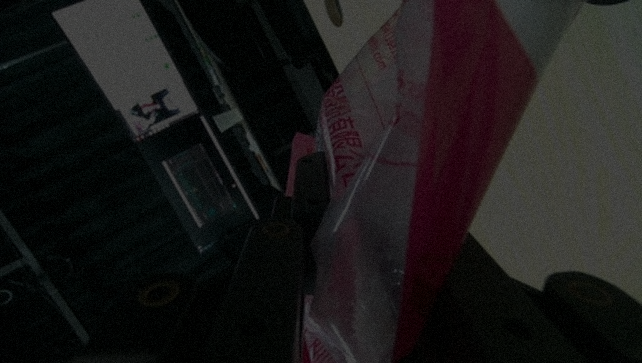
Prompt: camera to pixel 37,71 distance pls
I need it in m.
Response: 1.96m

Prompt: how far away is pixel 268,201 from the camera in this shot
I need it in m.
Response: 2.05m

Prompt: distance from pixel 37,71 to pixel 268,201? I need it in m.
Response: 1.59m

